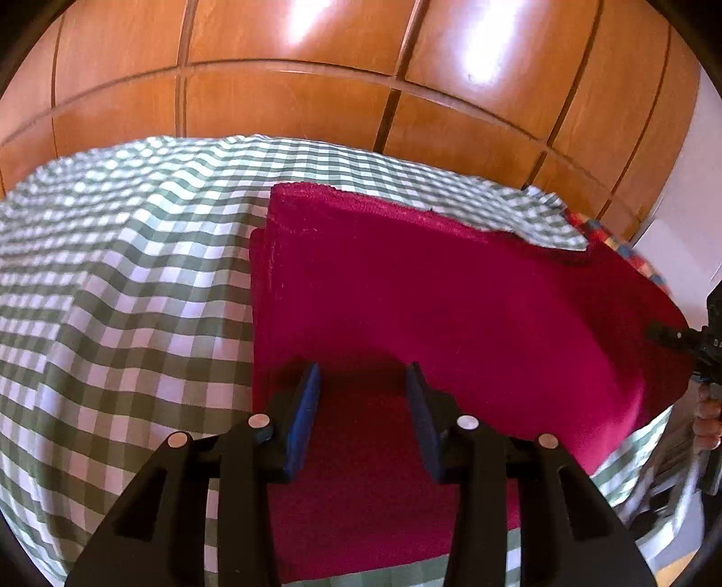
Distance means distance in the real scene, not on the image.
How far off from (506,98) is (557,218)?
26.6 cm

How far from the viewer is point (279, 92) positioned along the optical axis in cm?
35.6

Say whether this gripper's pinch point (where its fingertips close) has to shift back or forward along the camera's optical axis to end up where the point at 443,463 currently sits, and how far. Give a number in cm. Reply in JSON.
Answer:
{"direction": "back", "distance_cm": 6.6}

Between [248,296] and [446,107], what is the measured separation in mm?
486

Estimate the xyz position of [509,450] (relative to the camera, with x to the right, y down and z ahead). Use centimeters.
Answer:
(4.4, 4.4, 6.5)

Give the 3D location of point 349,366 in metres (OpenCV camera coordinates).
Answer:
(-0.005, 0.031, 0.128)

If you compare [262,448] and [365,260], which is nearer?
[262,448]

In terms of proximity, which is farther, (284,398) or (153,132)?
(153,132)

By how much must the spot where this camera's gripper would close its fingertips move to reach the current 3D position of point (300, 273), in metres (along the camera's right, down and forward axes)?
(-0.033, -0.049, 0.023)

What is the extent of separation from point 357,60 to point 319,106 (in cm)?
10.7

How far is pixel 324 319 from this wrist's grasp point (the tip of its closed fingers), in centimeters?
3.1

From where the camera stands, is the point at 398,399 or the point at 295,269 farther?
the point at 295,269

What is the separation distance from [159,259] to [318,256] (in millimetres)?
130

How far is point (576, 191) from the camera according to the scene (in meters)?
0.56

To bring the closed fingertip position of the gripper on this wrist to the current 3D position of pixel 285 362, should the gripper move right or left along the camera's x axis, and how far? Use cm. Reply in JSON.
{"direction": "left", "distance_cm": 3.3}

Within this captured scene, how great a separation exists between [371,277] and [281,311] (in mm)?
58

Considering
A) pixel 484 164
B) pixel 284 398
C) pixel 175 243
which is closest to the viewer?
pixel 284 398

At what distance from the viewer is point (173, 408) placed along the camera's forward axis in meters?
0.12

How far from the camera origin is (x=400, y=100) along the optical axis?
1.294 feet

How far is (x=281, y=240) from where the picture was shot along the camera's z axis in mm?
168

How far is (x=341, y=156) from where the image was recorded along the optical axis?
0.35 metres

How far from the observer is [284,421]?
77mm

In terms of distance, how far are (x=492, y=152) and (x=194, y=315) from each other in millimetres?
605

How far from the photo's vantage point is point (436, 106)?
15.99 inches

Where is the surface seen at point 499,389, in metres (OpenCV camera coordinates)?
(0.078, 0.049, 0.135)

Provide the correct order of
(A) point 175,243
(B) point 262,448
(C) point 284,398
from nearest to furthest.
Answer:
(B) point 262,448
(C) point 284,398
(A) point 175,243

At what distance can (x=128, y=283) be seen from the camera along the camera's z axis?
0.15m
